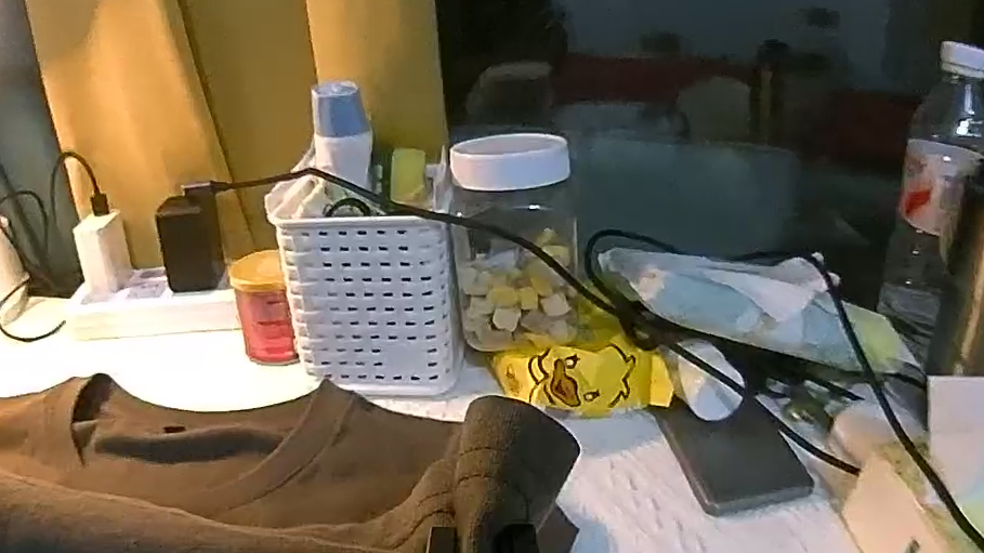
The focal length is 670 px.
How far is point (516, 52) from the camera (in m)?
0.537
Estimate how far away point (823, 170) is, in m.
0.620
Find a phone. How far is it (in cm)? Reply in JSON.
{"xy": [742, 464], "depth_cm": 32.4}
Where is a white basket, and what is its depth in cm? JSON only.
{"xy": [368, 284], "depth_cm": 36.1}
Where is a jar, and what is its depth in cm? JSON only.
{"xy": [260, 289], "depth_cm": 40.4}
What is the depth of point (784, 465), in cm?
32.1
